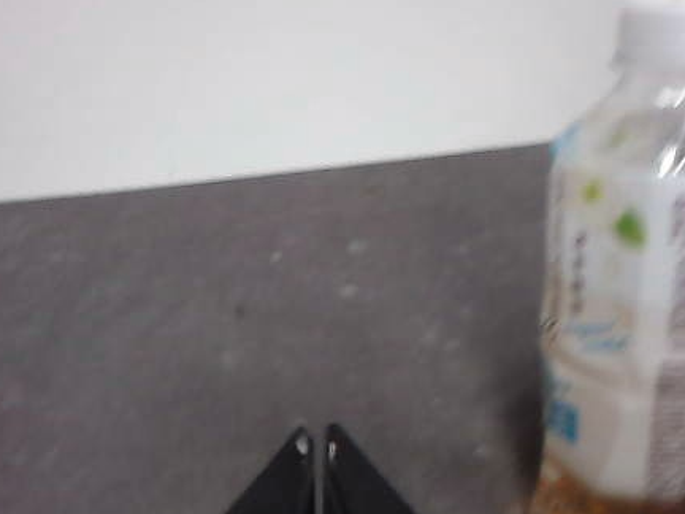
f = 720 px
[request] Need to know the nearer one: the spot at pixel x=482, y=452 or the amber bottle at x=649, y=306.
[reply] The amber bottle at x=649, y=306
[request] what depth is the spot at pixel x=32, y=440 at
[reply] 37.2 cm
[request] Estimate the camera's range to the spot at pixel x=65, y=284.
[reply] 53.1 cm
